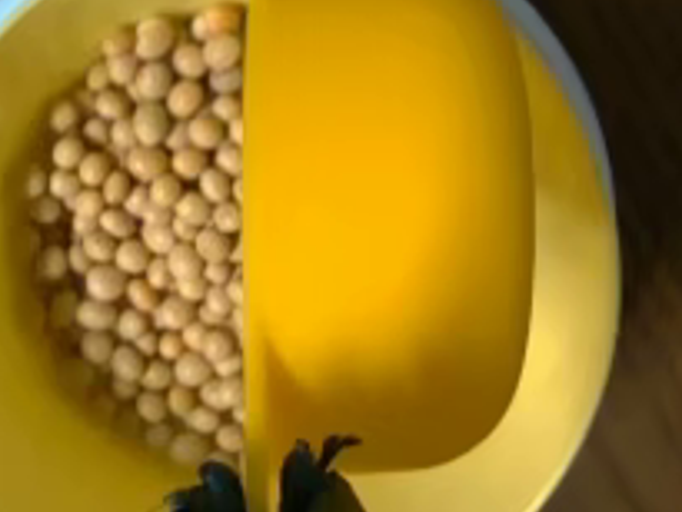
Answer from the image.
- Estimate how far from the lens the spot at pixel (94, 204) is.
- Looks like 0.204 m.
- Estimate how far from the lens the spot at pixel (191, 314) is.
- Looks like 0.212 m.
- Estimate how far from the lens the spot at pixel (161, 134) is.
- Looks like 0.201 m.
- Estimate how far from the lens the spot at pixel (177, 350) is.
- Looks like 0.215 m.
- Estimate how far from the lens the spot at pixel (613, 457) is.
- Looks like 0.273 m.
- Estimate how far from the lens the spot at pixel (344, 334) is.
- Looks like 0.112 m.
